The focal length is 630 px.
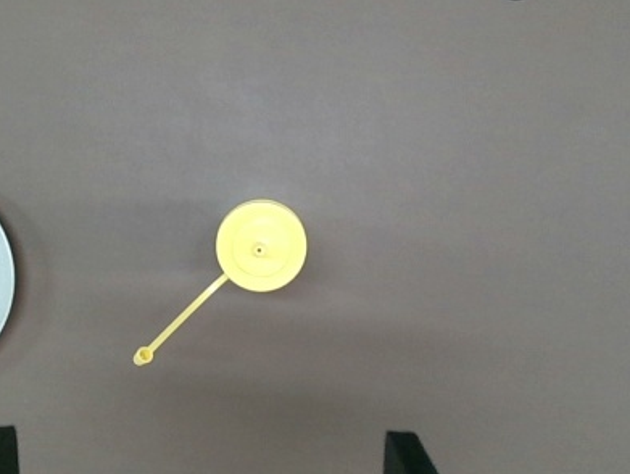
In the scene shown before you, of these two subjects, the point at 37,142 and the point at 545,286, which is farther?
the point at 545,286

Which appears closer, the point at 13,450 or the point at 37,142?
the point at 13,450

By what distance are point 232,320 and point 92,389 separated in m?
0.149

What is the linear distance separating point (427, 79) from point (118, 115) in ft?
0.954

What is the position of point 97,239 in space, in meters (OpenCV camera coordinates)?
(-0.205, 0.002, 0.569)

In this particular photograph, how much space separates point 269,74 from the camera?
1.892ft

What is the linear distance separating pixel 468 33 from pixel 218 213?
0.287 m

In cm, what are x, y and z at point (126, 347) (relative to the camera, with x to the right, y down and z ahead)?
(-17.8, 10.4, 57.7)

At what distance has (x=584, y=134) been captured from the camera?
60.5 centimetres

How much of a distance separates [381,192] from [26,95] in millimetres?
345

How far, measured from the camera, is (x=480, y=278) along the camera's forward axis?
60.3 cm

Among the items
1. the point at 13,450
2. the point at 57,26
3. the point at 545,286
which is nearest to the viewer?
the point at 13,450

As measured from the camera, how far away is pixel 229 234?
419mm

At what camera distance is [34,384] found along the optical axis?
571 millimetres

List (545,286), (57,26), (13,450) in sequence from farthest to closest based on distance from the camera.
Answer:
(545,286), (57,26), (13,450)

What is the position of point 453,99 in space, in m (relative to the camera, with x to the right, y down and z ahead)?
(0.127, -0.129, 0.593)

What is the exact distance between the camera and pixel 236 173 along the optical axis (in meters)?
0.578

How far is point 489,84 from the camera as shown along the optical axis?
59.5 cm

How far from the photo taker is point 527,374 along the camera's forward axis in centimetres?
61.2

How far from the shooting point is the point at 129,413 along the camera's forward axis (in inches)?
22.84

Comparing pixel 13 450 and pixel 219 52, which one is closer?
pixel 13 450

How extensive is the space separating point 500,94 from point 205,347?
0.363 meters

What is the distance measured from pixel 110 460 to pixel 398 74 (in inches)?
17.88
